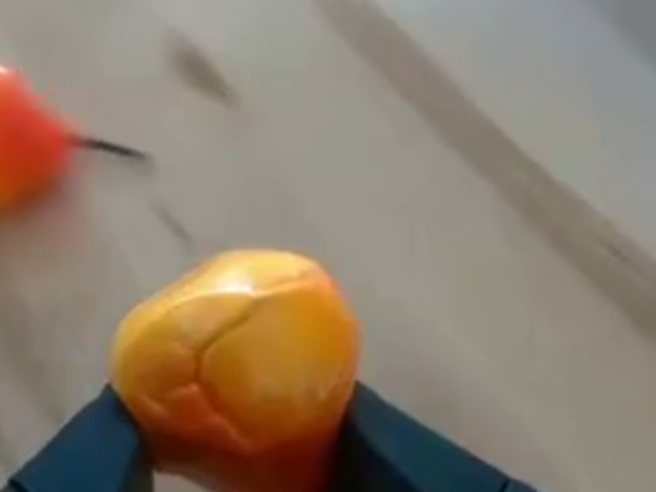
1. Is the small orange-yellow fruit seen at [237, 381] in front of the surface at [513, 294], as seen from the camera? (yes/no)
yes
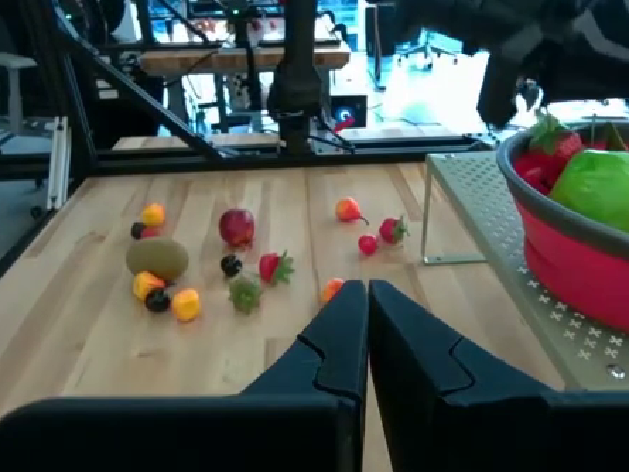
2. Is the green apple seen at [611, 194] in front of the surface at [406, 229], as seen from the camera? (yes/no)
yes
